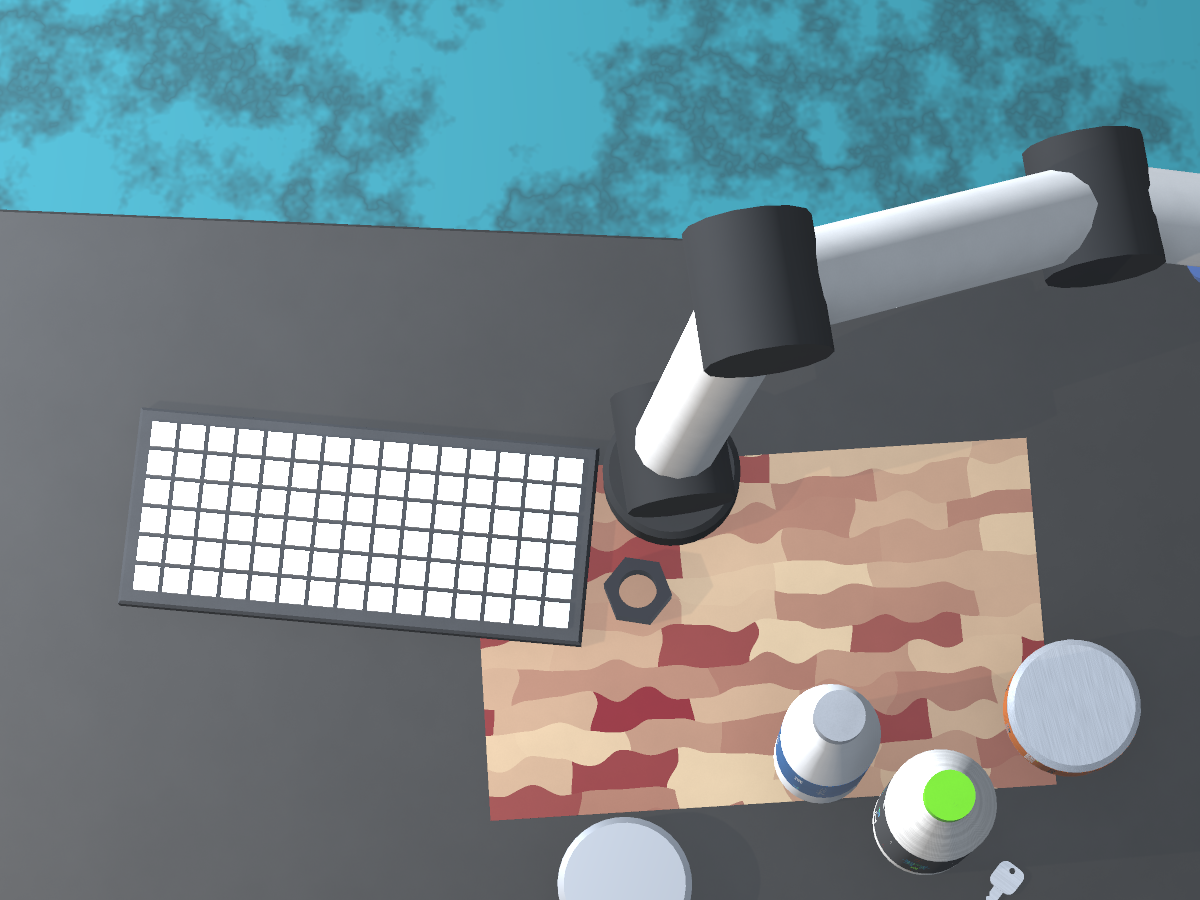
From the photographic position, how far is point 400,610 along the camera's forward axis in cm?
230.8

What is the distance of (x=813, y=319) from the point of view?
1819 mm

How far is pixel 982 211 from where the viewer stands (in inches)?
75.19

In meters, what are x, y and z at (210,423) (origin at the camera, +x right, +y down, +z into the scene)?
(-0.254, -0.017, 2.335)

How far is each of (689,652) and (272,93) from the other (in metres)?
1.11

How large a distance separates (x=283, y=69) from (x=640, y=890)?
4.045ft

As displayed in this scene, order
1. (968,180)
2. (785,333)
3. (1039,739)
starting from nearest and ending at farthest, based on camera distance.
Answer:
(785,333)
(1039,739)
(968,180)

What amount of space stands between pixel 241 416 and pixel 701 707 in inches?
13.96

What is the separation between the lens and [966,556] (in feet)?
7.63

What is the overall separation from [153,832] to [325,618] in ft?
0.58

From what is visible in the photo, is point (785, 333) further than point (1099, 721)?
No

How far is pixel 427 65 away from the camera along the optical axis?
128.70 inches

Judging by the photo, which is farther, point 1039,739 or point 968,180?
point 968,180

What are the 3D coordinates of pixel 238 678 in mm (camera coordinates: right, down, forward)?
(-234, 148, 2318)

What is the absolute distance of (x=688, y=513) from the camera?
7.543 feet

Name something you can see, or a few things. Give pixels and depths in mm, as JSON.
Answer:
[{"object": "keyboard", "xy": [360, 527], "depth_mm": 2318}]

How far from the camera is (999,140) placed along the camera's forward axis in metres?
3.25

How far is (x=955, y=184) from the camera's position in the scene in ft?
10.64
